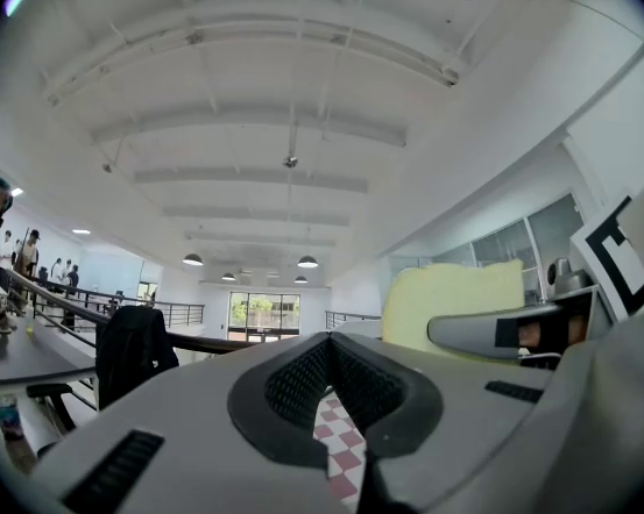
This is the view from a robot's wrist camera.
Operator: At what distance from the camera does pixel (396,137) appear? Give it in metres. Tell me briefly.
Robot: I'd estimate 2.24 metres.
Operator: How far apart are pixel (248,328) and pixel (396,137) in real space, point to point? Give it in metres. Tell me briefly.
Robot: About 7.80 metres apart.
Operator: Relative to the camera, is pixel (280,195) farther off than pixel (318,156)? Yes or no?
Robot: Yes
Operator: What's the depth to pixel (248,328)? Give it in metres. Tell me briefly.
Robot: Depth: 6.75 metres.
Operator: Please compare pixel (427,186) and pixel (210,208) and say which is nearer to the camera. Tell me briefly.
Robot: Pixel (427,186) is closer to the camera.
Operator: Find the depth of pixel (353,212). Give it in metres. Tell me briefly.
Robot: 4.52 metres or so.
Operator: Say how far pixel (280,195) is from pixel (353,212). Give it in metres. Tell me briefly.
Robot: Approximately 1.93 metres.
